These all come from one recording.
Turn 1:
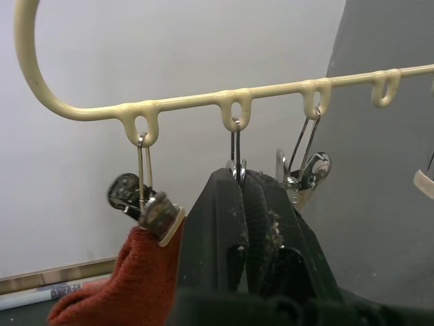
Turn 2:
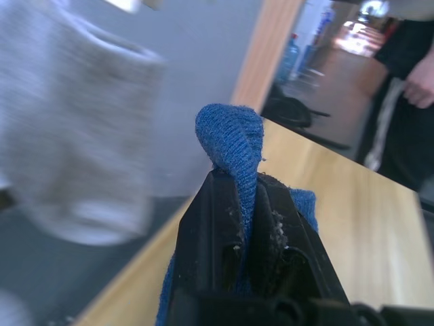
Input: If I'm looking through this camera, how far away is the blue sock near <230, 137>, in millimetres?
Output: 86 mm
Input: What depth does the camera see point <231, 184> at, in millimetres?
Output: 75 mm
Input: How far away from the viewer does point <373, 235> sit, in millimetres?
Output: 324 mm
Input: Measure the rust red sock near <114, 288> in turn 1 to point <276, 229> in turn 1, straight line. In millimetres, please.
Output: 78 mm
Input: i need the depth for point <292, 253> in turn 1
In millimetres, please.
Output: 62 mm
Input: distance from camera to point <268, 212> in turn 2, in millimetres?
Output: 70 mm
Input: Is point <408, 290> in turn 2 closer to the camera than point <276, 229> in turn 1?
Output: no
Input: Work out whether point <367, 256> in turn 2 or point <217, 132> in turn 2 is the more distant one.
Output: point <367, 256> in turn 2
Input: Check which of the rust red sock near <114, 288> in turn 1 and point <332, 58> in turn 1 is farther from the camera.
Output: point <332, 58> in turn 1
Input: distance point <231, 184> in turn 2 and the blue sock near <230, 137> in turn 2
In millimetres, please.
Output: 18 mm
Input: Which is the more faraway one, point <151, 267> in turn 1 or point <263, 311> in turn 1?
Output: point <151, 267> in turn 1
